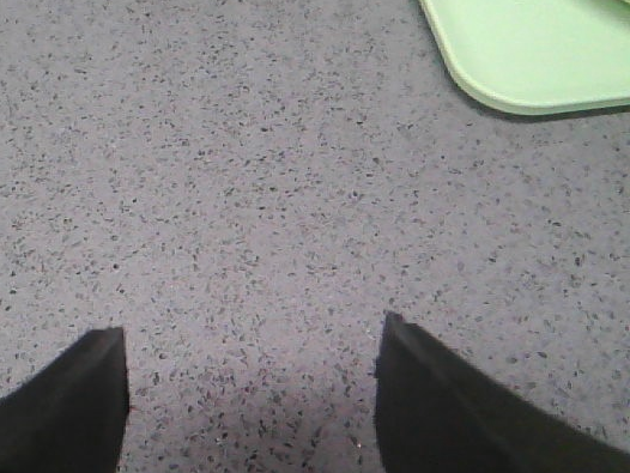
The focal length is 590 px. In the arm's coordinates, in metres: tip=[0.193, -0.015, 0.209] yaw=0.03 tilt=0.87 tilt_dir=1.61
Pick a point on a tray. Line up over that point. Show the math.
Tray: at (534, 38)
Going straight down, the gripper lands at: (239, 467)
Gap right in the image ~ 0.144 m
Gap up in the image ~ 0.205 m
Image right, in the arm's axes = (cos(yaw), sin(yaw)) = (cos(0.03), sin(0.03)) = (1.000, 0.030)
Image up, in the arm's axes = (-sin(yaw), cos(yaw)) = (-0.030, 1.000)
Move = gap right * image right + gap up * image up = 0.144 * (1.000, 0.030) + 0.205 * (-0.030, 1.000) = (0.138, 0.209) m
New position = tip + move = (0.193, -0.015) + (0.138, 0.209) = (0.331, 0.194) m
Length of the move = sqrt(0.138**2 + 0.209**2) = 0.250 m
Lined up already (within 0.02 m)? 0.250 >= 0.02, so no
